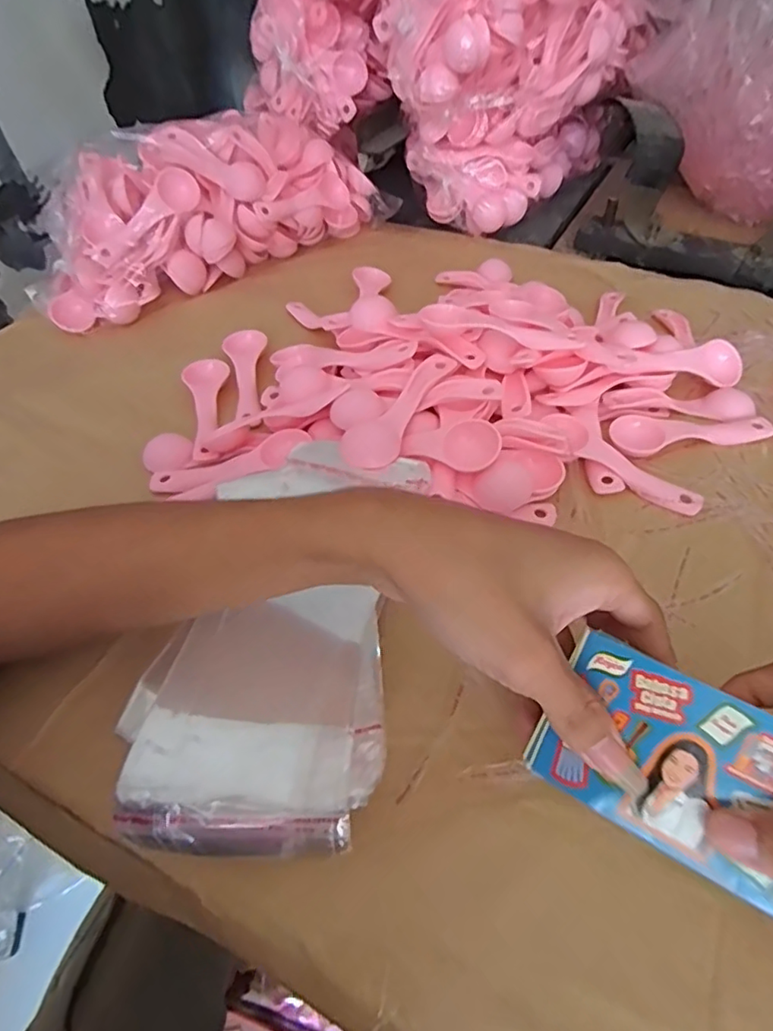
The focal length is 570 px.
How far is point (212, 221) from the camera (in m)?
0.498
